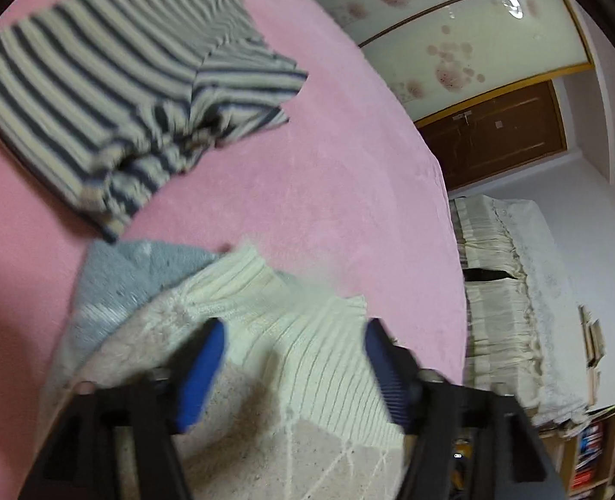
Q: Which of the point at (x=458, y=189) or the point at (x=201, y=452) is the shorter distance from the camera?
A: the point at (x=201, y=452)
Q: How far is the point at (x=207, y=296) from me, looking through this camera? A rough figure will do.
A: ~14 cm
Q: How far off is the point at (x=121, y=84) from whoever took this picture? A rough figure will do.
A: ~11 cm
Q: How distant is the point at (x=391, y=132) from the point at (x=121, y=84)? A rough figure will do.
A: ~70 cm
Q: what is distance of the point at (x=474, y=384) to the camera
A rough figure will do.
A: ~91 cm
